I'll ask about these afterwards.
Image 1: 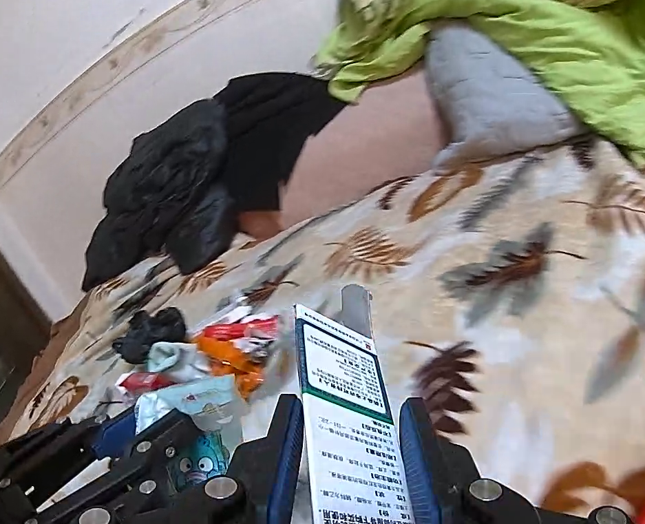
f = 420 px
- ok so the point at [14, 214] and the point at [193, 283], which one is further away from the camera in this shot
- The point at [14, 214].
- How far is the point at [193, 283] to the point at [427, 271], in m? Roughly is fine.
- 0.46 m.
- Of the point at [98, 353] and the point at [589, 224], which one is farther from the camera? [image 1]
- The point at [98, 353].
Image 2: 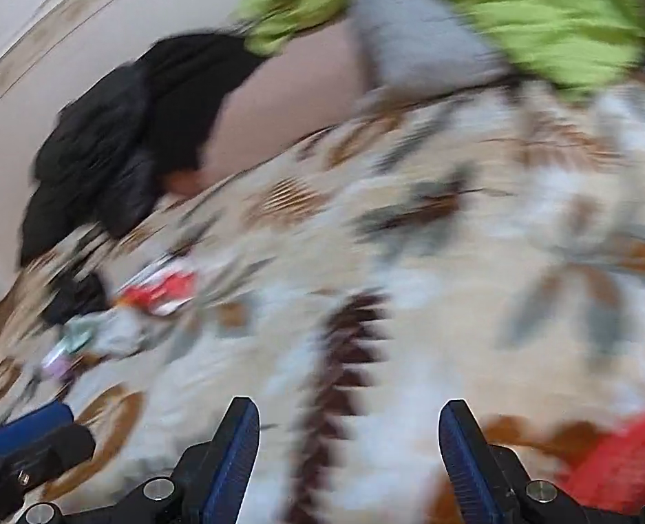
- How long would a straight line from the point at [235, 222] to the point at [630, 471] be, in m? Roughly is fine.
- 0.53 m.
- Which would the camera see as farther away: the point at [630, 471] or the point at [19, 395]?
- The point at [19, 395].
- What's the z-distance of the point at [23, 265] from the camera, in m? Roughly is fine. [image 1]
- 1.19 m.
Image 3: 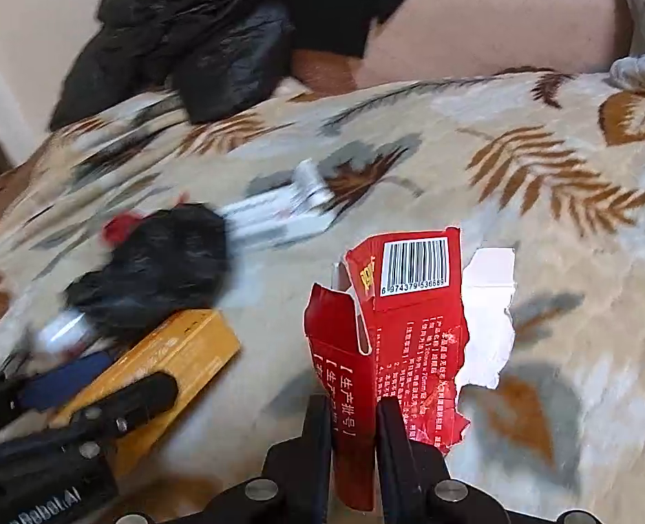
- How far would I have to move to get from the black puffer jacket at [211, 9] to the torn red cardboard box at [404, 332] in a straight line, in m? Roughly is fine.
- 0.51 m.
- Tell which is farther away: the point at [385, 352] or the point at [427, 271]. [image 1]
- The point at [427, 271].
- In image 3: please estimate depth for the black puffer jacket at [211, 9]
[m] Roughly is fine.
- 0.46 m.
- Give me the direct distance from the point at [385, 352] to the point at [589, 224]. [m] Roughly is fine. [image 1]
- 0.27 m.
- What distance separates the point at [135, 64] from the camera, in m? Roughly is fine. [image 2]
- 0.80 m.
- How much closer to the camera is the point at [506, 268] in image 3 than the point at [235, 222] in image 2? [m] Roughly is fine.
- 0.43 m.
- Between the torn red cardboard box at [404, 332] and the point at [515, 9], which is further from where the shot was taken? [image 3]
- The point at [515, 9].
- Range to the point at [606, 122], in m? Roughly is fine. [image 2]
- 0.38 m.
